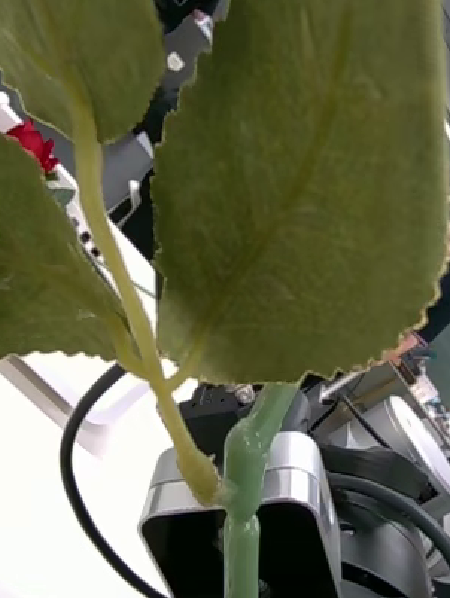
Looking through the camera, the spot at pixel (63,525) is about 53.8 cm away.
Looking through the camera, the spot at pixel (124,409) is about 64.8 cm away.
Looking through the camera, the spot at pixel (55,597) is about 47.7 cm away.
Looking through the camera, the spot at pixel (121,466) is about 68.0 cm away.
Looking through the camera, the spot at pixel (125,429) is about 74.4 cm away.
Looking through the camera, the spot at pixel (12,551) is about 47.1 cm away.
